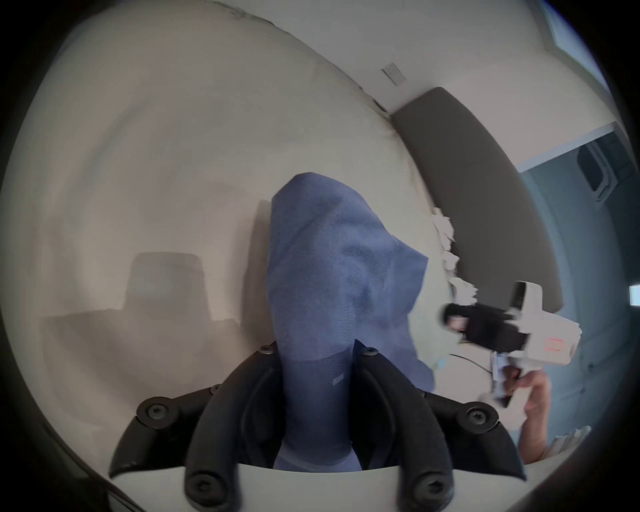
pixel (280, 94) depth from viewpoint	23.3 centimeters
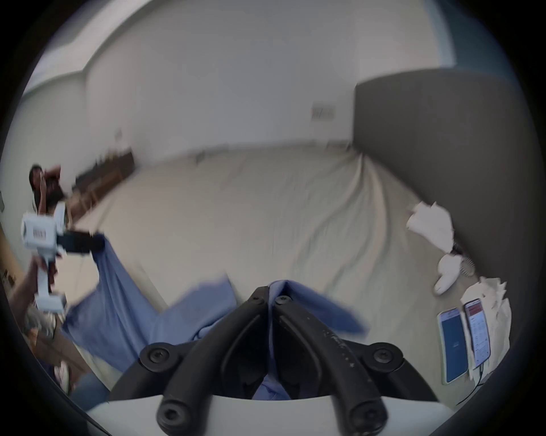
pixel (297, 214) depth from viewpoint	41.0 centimeters
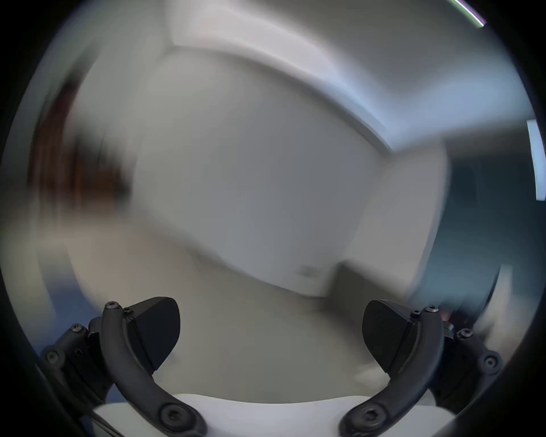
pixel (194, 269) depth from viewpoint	100.6 centimeters
